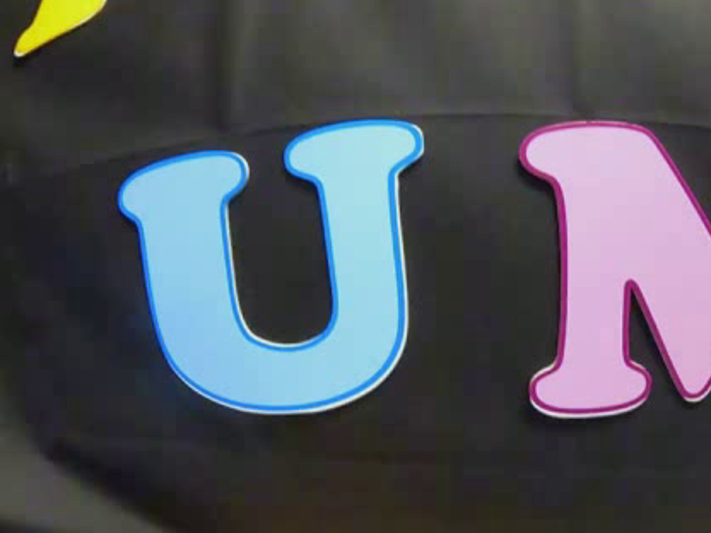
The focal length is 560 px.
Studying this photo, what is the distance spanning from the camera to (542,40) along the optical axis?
46.4 centimetres

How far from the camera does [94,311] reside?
0.616 meters

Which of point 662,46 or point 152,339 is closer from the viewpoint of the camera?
point 662,46

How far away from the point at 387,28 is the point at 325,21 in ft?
0.220

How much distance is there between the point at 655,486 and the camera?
45.9 centimetres

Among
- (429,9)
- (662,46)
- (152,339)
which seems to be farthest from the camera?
(152,339)

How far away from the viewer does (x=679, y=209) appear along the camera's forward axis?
16.93 inches

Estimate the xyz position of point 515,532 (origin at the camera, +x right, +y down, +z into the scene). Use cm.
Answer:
(17.5, 33.6, 52.5)

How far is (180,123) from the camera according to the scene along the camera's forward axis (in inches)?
22.37

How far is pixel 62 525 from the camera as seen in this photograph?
64.5cm

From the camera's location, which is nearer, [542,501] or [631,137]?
[631,137]

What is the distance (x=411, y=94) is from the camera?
19.65 inches

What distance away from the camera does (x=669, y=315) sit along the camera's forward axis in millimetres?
435

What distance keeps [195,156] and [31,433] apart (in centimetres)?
50.7

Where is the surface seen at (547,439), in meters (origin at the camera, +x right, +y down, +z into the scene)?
(0.187, 0.189, 0.482)

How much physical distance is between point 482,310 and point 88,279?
46.4cm

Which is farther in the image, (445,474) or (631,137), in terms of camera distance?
(445,474)

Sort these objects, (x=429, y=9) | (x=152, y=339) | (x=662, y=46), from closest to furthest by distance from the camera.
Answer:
(x=662, y=46) → (x=429, y=9) → (x=152, y=339)

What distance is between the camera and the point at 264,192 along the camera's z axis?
1.770 feet

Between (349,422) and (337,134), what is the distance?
1.071ft

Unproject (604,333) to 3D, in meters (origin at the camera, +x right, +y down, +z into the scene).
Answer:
(0.224, 0.063, 0.454)

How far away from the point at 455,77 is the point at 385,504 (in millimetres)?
520

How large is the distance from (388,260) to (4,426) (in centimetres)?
64.1
